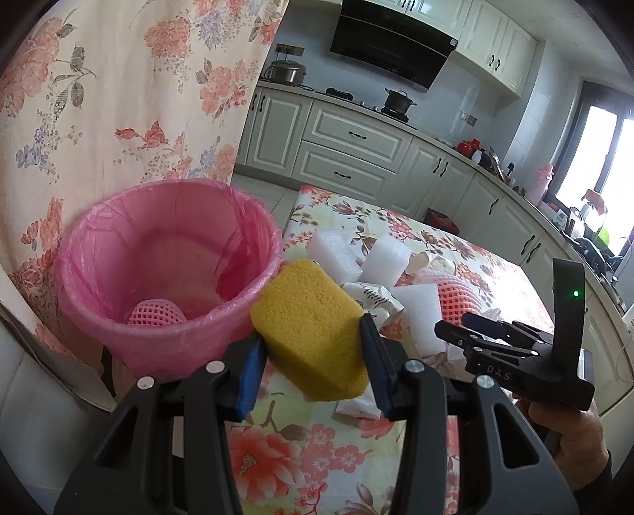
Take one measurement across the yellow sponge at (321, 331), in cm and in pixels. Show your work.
Actual size ~ 5.1 cm
Edges: (281, 373), (353, 299)
Size in the image = sqrt((353 - 281)**2 + (373 - 299)**2) = 103 px
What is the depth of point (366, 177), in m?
1.723
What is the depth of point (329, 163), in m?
1.698
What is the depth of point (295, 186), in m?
1.852
